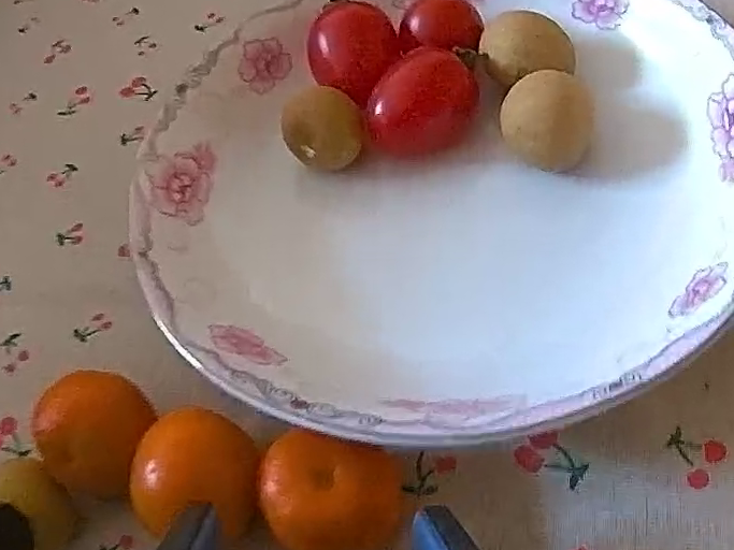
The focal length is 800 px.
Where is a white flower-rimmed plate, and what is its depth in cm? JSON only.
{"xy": [464, 295], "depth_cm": 20.9}
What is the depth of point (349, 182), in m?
0.24
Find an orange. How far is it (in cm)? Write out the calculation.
Position in the image: (88, 422)
Opposite edges: (64, 486), (111, 372)
Size in the image = √((111 - 64)² + (486 - 372)²) = 123 px
Actual size ≈ 3.2 cm
Distance from the camera = focal length · actual size / size in the image = 800 · 3.2 / 123 = 20.8 cm
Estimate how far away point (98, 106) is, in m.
0.31
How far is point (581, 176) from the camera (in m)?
0.22
